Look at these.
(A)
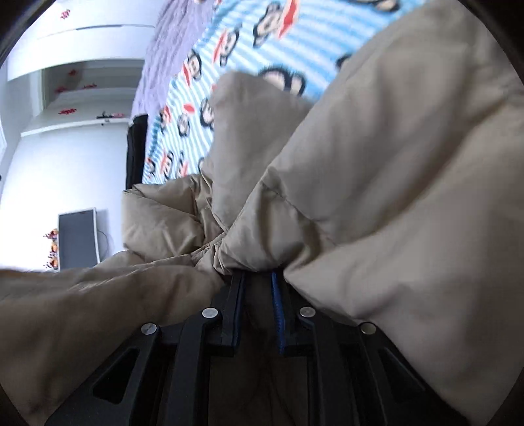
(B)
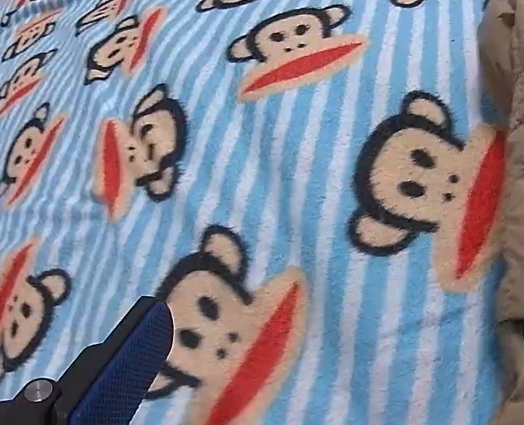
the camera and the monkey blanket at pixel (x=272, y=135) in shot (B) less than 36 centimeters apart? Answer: Yes
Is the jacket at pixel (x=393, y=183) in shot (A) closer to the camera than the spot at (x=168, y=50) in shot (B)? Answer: Yes
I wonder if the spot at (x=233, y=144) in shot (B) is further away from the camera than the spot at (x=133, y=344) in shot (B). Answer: Yes
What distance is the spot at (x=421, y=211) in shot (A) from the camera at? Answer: 6.2 centimeters
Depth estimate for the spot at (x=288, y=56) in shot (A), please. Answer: 11.9 centimeters
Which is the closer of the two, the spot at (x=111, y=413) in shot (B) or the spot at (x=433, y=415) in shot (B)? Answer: The spot at (x=111, y=413) in shot (B)
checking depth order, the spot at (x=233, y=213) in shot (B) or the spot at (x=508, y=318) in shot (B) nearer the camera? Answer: The spot at (x=508, y=318) in shot (B)
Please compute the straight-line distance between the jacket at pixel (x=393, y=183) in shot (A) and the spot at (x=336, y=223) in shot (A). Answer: 3.2 centimeters
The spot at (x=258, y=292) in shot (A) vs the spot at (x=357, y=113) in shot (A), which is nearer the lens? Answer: The spot at (x=357, y=113) in shot (A)
